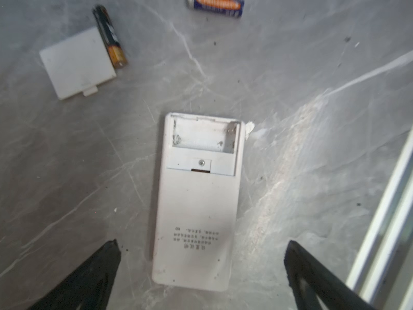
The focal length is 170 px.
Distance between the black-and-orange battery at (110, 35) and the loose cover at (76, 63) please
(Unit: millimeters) 35 millimetres
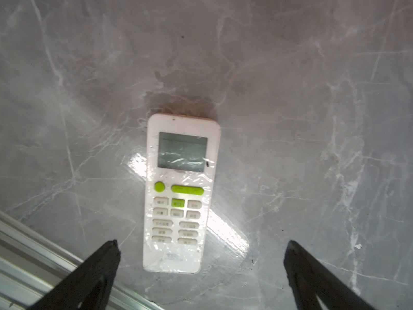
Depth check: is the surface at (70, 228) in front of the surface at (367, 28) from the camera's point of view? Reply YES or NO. NO
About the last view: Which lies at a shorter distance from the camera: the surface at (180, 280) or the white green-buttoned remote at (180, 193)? the white green-buttoned remote at (180, 193)
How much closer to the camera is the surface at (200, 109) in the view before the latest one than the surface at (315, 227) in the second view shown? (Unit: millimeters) 39 millimetres
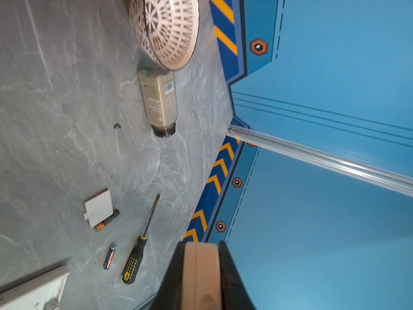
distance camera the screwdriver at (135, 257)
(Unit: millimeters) 388 millimetres
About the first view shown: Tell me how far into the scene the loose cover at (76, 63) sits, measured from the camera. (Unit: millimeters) 133 millimetres
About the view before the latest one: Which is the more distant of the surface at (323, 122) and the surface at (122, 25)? the surface at (323, 122)
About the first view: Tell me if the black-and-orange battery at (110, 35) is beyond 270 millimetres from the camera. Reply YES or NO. NO
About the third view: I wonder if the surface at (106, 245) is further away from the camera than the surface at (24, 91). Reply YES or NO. YES
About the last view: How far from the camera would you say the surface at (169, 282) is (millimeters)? 62 millimetres
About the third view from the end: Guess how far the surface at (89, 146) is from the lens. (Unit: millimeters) 141 millimetres
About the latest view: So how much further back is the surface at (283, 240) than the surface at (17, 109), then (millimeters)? 541 millimetres
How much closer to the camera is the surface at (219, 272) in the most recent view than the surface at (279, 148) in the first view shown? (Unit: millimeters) 72 millimetres
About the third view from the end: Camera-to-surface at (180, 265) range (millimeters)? 130 millimetres
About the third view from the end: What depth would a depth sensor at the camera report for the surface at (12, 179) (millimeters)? 142 millimetres
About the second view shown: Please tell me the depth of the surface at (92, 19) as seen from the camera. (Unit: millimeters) 118 millimetres
